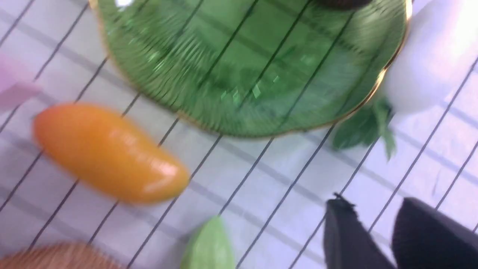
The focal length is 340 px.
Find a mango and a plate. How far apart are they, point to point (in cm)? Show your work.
Mango: pixel (108, 153), depth ≈ 25.7 cm
Plate: pixel (242, 56), depth ≈ 30.7 cm
Difference in the image plane ≈ 13.4 cm
Depth difference = 30.7 - 25.7 = 5.0 cm
Distance = √(difference in the image plane² + depth difference²) = √(13.4² + 5.0²) = 14.3 cm
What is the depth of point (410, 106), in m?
0.260
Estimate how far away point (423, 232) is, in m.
0.101
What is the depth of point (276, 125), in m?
0.296
